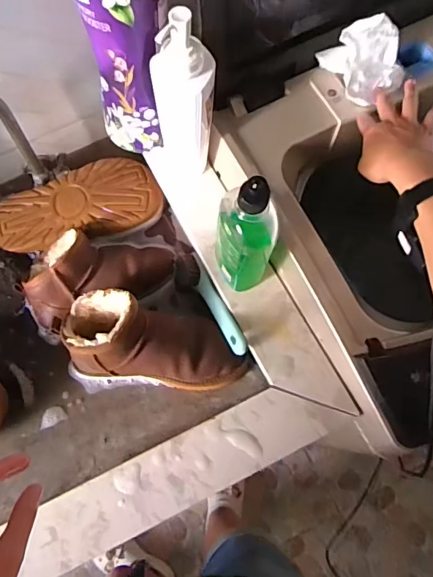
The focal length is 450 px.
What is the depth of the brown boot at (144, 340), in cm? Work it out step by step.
Opposite edges: (68, 354), (249, 359)
True size ≈ 24.0 cm
Size in pixels = √((249 - 68)² + (359 - 354)²) = 181 px
Distance = focal length · true size / size in pixels = 450 · 24.0 / 181 = 59.7 cm
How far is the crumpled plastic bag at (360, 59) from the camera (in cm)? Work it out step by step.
Opposite edges: (322, 68), (386, 14)
True size ≈ 11.0 cm
Size in pixels = √((386 - 322)² + (68 - 14)²) = 84 px
Distance = focal length · true size / size in pixels = 450 · 11.0 / 84 = 58.9 cm
